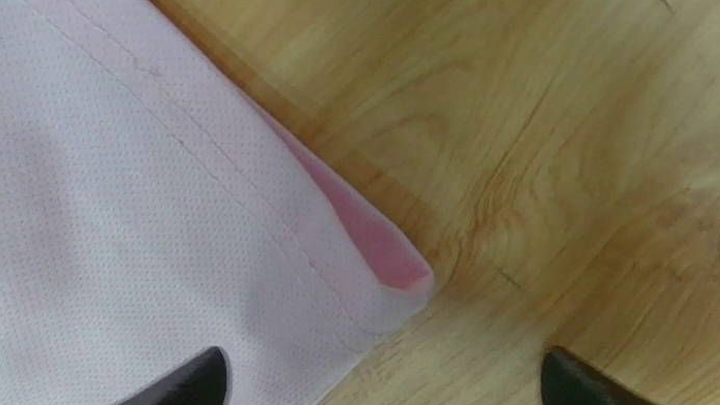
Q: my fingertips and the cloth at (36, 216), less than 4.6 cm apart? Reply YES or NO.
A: NO.
